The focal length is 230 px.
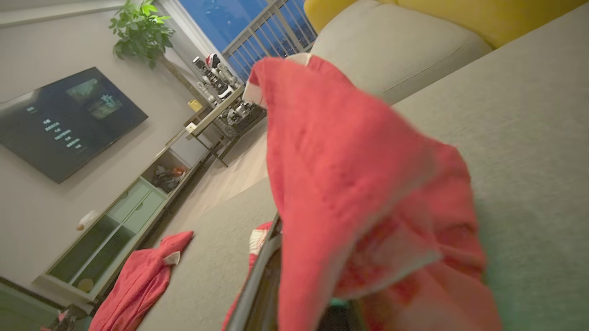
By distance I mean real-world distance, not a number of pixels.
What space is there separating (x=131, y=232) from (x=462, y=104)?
7.772ft

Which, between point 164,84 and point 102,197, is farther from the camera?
point 164,84

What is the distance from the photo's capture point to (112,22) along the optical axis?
2.74 metres

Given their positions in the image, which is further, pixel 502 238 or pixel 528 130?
pixel 528 130

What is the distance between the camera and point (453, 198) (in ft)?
0.44

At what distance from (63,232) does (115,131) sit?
1.11 metres

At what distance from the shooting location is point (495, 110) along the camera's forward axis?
7.63 inches

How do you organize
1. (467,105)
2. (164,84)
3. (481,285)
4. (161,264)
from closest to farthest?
(481,285), (467,105), (161,264), (164,84)

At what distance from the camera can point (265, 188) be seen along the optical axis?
1.340ft

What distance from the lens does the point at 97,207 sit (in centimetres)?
202.6

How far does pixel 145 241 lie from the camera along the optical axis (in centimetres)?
220.9

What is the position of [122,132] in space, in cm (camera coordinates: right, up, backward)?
(-185.5, 55.7, -240.4)

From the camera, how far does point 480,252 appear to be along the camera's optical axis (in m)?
0.12

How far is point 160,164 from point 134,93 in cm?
99.6

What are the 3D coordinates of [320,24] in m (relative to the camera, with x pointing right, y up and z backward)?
(0.268, 1.719, -2.413)

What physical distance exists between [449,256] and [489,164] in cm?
9.2

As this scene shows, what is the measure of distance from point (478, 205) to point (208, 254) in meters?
0.35

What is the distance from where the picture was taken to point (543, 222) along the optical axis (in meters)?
0.12

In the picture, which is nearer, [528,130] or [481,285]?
[481,285]

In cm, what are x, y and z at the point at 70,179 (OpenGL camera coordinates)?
(-198.0, 4.2, -193.1)

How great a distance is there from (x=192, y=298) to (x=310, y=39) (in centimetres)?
393.0

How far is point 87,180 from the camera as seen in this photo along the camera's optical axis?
2.03m

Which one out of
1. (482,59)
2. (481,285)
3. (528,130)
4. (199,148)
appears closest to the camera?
(481,285)
